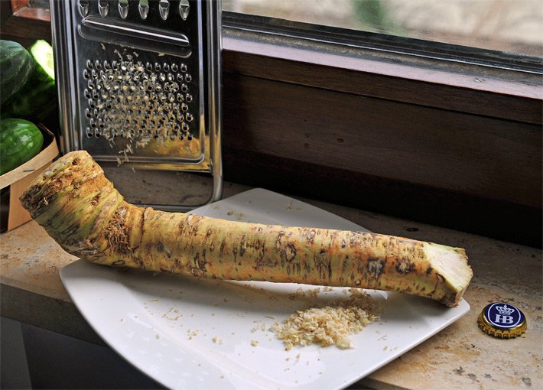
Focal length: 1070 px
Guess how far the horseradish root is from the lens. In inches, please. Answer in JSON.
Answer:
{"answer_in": 28.8}
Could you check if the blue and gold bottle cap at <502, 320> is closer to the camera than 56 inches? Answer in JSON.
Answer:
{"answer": true}
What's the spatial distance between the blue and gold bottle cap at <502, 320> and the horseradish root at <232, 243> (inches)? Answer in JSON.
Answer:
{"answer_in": 7.4}
